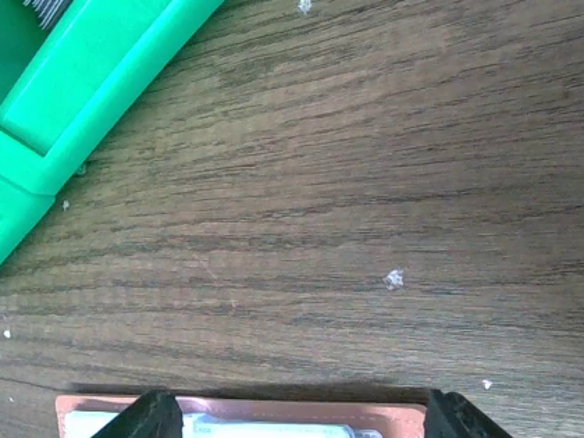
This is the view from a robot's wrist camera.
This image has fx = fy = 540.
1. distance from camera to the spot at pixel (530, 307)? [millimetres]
130 mm from the camera.
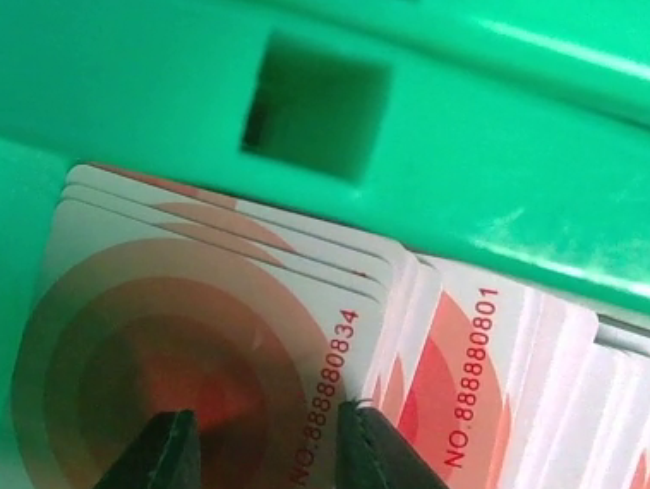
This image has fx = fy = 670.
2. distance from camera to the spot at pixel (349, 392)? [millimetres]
102 mm from the camera.
